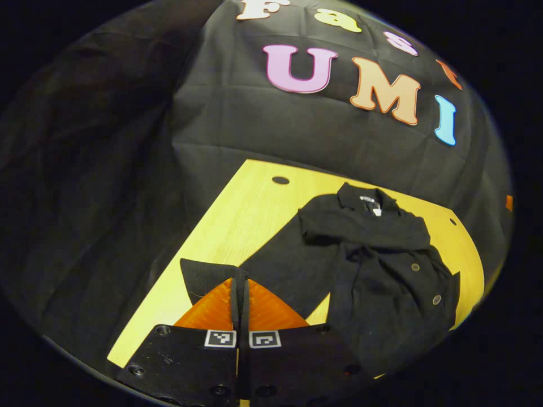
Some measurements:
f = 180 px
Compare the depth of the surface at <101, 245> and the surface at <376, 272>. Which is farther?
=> The surface at <101, 245> is more distant.
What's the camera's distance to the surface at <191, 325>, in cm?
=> 6.5 centimeters.
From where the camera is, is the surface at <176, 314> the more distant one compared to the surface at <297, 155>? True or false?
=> false
